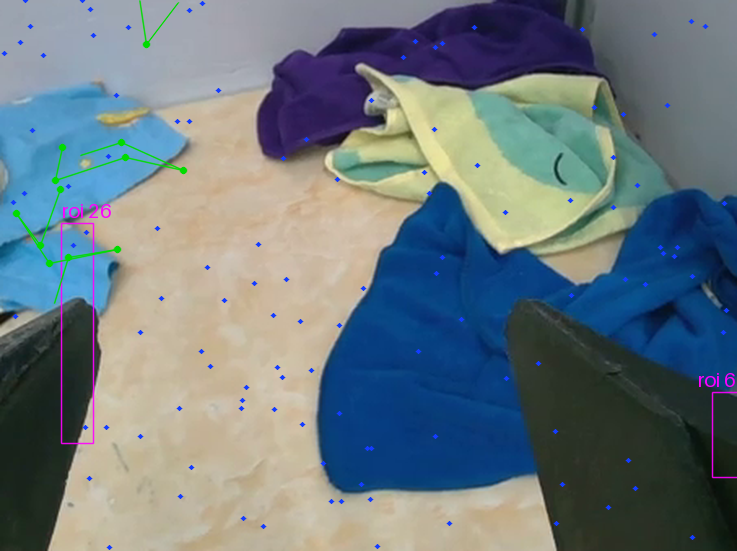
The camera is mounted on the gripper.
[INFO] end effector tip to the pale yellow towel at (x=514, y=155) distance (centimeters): 42.3
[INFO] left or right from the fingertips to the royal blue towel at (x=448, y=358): right
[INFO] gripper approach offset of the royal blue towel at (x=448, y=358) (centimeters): 14.1
